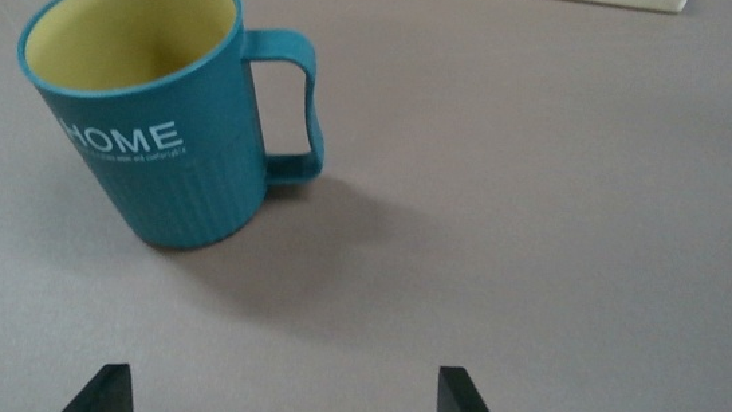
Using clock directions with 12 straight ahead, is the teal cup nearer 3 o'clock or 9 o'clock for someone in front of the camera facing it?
3 o'clock.
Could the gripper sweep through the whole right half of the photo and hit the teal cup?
No.
